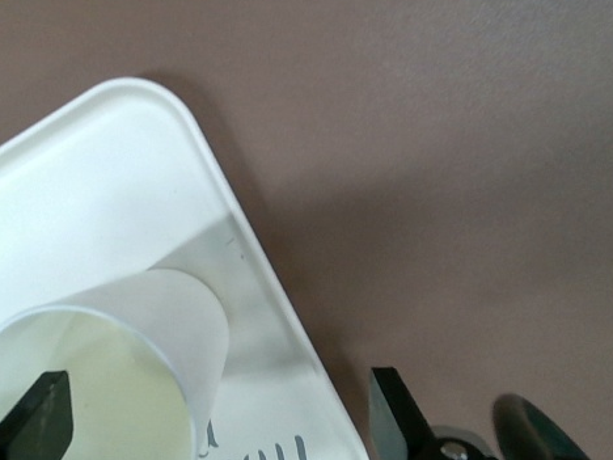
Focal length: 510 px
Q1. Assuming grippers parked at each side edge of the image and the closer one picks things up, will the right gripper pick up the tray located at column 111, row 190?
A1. No

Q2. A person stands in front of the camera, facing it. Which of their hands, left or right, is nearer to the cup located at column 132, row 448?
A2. Right

